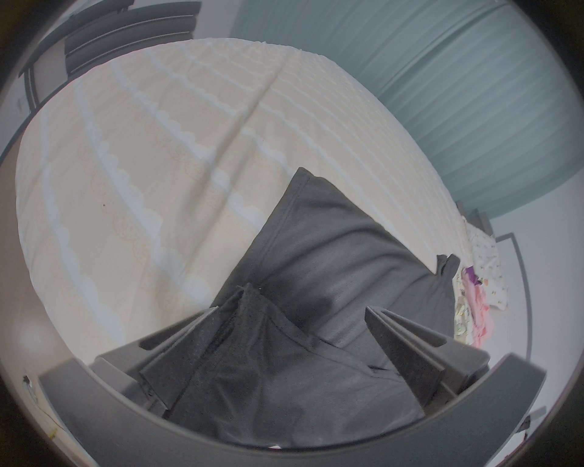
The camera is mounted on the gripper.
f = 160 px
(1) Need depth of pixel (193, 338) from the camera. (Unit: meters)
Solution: The camera is 0.060 meters from pixel (193, 338).
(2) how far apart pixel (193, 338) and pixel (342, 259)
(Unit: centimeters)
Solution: Straight line: 14.6 centimeters.
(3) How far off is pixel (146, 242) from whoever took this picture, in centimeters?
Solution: It's about 9.4 centimeters away.
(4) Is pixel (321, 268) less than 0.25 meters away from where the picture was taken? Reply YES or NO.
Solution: YES
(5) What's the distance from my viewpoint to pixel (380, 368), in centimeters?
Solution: It's roughly 14.1 centimeters from the lens.
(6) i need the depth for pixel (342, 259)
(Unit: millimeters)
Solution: I'd say 163 millimeters.
